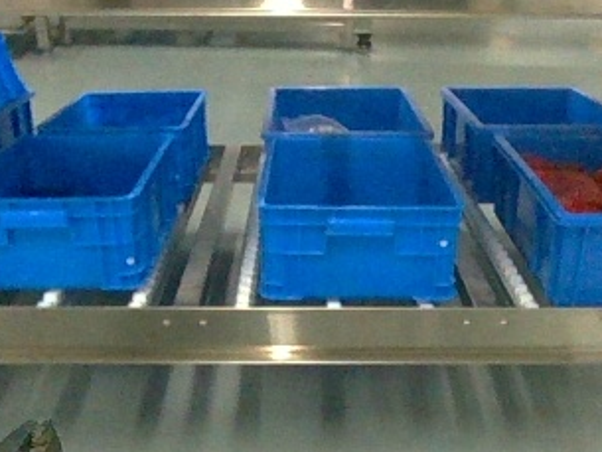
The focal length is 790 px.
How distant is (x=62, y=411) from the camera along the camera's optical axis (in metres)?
1.525

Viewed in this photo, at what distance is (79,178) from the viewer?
5.301ft

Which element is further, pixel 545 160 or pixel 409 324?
pixel 545 160

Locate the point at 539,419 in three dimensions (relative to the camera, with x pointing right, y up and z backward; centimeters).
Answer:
(45.4, -36.8, -148.0)

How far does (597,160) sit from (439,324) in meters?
0.608

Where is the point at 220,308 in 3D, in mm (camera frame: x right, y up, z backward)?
(-121, -125, -1190)

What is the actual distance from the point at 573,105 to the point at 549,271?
78.5 centimetres

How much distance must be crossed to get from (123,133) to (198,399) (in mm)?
553

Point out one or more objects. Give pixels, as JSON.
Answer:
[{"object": "steel shelf", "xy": [289, 334]}]

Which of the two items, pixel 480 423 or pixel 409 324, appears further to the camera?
pixel 480 423

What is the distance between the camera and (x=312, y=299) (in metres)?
1.271

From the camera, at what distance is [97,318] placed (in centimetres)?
119.6

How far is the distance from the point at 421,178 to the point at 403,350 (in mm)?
451

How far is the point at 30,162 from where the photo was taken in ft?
5.244

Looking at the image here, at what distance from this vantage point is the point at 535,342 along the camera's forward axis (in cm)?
122.5

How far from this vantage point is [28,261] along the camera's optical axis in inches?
49.37

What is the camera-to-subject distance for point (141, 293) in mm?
1293

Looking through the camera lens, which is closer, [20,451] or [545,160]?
[20,451]
